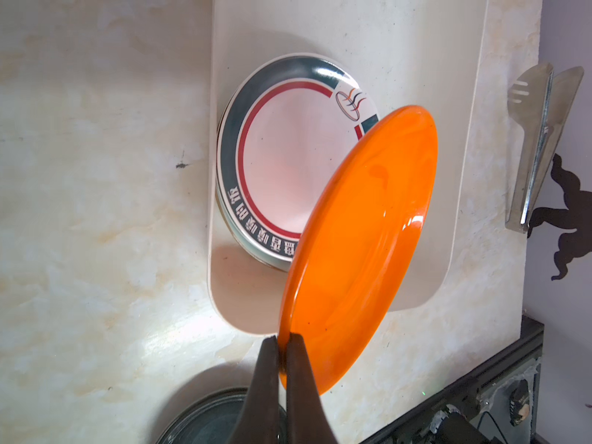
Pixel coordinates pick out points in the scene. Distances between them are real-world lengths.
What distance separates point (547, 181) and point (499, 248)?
19.3 centimetres

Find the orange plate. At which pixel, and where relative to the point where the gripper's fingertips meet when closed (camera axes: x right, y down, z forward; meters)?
[362,246], offset (0.047, -0.034, 0.055)

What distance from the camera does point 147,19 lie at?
190 millimetres

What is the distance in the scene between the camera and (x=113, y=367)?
0.736ft

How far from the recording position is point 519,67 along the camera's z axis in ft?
1.345

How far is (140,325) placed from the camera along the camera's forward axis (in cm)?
22.8

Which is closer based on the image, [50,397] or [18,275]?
[18,275]

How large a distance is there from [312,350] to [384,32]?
323 mm

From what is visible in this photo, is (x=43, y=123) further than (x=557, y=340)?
No

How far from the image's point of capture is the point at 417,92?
0.323 meters

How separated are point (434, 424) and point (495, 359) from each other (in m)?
0.187

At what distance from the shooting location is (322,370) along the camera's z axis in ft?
0.474

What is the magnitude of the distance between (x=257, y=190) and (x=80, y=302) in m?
0.179

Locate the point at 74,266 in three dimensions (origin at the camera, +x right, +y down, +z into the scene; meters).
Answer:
(-0.188, 0.035, 0.197)

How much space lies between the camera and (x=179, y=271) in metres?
0.235

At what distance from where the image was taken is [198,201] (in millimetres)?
231

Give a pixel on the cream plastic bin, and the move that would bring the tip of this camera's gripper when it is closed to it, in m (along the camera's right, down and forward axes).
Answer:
(342,30), offset (0.058, -0.241, 0.170)

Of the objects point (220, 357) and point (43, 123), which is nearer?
point (43, 123)

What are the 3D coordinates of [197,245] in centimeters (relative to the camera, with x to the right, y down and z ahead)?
(-9.8, 2.1, 23.8)
